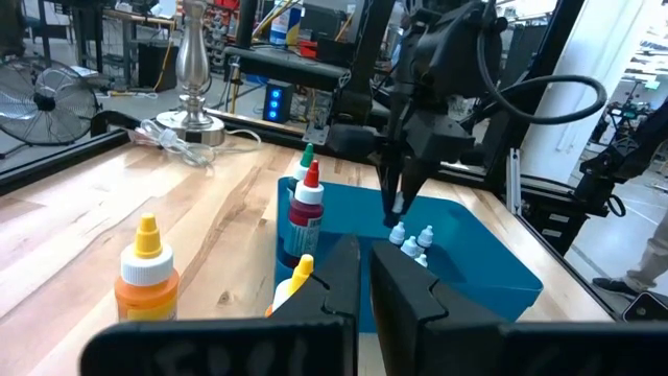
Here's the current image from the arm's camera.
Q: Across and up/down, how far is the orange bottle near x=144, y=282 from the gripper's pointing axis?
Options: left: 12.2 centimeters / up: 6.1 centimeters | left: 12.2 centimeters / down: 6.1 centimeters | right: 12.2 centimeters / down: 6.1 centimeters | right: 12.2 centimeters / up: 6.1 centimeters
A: left: 12.2 centimeters / down: 6.1 centimeters
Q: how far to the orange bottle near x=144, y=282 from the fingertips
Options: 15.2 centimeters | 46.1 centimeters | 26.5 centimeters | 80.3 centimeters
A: 15.2 centimeters
